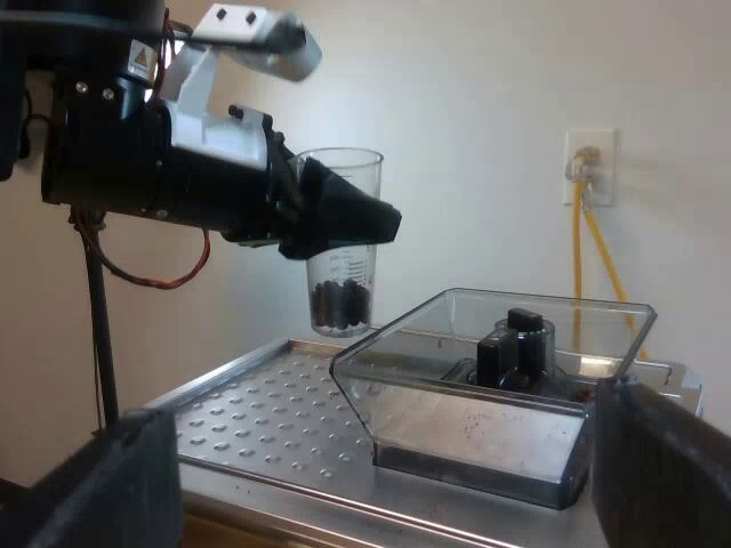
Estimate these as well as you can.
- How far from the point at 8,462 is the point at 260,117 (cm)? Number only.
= 217.3
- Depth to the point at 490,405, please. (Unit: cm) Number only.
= 31.4
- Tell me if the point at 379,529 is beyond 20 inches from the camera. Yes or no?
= No
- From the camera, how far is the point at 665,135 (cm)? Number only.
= 106.7
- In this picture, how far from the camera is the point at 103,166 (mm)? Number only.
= 332
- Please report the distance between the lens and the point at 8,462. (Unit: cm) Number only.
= 217.1
